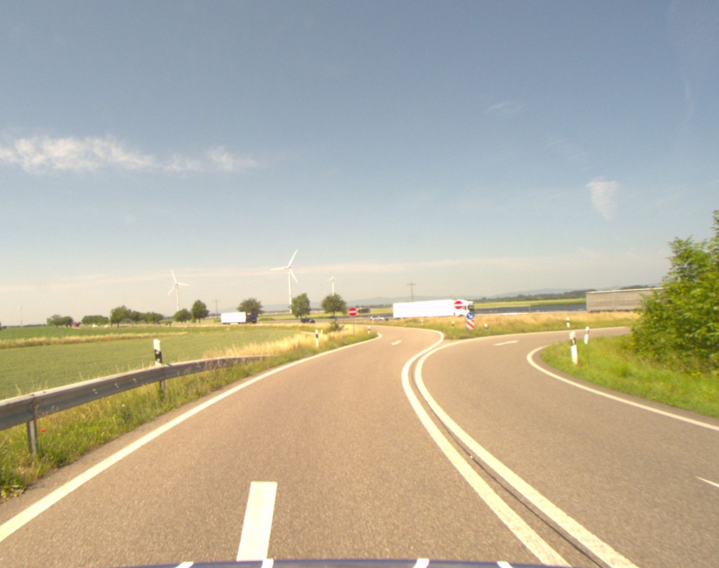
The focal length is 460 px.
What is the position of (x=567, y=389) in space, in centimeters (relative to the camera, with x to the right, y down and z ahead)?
(486, 265, 1226)

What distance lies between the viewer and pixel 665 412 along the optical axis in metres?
9.32

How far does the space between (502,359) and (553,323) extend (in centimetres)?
3386

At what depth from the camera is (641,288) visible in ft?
244

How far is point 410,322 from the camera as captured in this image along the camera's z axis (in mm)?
73357

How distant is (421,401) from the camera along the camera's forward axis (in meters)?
9.74

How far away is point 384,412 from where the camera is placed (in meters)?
8.42

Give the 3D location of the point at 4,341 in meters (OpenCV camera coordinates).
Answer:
(-50.28, 7.72, 55.54)

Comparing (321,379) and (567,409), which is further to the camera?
(321,379)

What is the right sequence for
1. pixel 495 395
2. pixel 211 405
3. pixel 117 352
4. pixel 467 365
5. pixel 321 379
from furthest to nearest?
pixel 117 352 > pixel 467 365 > pixel 321 379 > pixel 495 395 > pixel 211 405

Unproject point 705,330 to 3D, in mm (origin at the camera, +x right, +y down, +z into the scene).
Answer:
(8557, 1318, 13781)

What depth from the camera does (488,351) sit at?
24.2 m

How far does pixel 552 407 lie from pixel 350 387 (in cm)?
442

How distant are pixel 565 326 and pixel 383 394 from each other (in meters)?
40.5

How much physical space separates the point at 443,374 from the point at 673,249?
6923 millimetres

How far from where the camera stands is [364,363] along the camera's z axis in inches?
702

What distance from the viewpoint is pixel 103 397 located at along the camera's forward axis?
6.16 meters

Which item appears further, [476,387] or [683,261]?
[683,261]

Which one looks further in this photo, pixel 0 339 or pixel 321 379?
pixel 0 339

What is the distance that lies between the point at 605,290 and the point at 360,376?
7191 cm

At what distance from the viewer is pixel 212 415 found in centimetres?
773

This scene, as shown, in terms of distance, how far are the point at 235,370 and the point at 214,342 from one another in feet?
153

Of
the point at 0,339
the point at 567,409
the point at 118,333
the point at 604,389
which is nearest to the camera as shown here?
the point at 567,409
